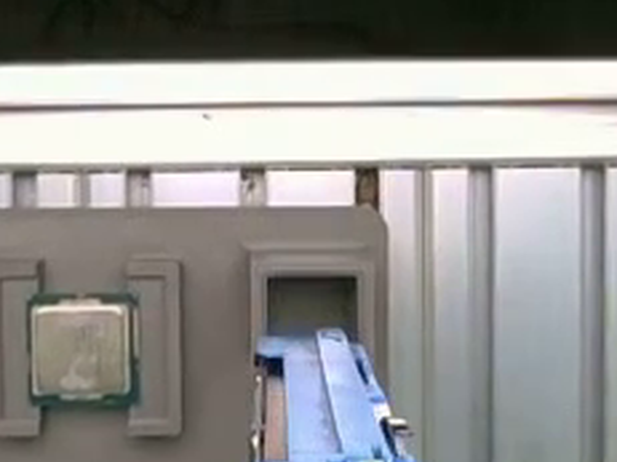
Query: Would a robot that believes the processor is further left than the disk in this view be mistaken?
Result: no
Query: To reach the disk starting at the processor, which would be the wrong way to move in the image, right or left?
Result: left
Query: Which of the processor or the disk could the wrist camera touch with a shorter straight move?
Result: the disk
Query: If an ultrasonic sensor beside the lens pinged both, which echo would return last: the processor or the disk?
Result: the processor
